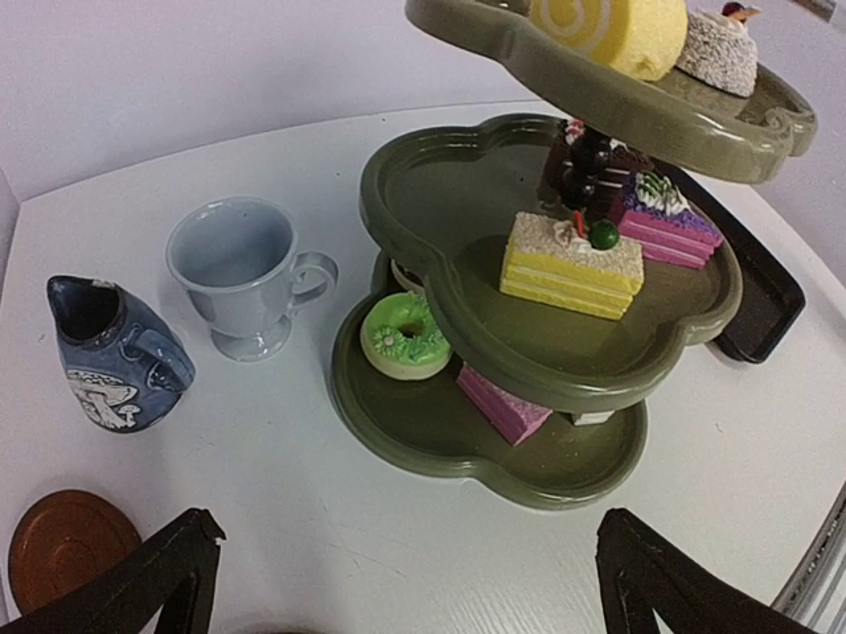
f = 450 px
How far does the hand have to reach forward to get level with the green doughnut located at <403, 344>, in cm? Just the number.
20.5
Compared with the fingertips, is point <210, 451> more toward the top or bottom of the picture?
top
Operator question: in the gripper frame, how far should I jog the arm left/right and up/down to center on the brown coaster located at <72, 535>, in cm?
left 22.1, then down 13.6
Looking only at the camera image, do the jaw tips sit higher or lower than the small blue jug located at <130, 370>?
lower
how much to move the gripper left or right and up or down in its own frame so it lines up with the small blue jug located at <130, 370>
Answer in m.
left 0.175, then down 0.051
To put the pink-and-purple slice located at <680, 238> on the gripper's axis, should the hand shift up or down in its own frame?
up
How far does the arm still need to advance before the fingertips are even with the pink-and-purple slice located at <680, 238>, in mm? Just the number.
167
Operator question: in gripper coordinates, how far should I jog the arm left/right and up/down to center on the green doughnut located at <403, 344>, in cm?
left 0.5, then down 6.4
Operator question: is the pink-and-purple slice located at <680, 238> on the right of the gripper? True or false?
true
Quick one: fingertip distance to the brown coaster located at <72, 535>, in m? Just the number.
0.268
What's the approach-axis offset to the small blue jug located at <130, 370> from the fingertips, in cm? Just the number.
14.1
